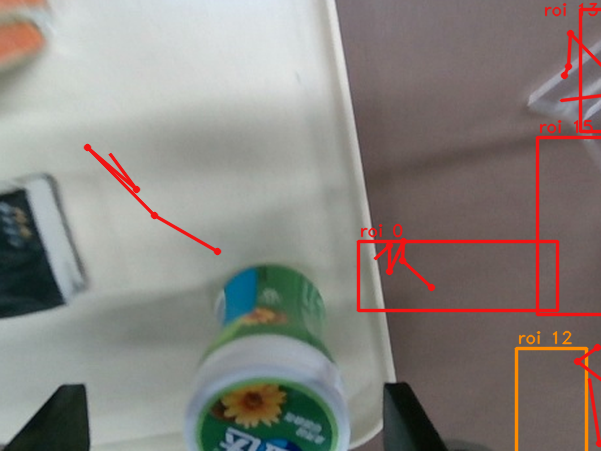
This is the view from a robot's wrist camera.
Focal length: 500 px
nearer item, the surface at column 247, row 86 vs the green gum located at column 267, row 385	The green gum located at column 267, row 385.
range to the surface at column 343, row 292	23.8 cm.
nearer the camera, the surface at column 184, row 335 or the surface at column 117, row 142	The surface at column 117, row 142.
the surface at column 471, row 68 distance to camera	21.0 cm.
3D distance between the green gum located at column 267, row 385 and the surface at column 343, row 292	8.9 cm.
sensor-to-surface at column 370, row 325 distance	24.3 cm.
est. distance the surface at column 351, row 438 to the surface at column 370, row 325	6.2 cm.
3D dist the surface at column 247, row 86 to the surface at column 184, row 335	12.2 cm.
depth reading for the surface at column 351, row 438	25.7 cm.
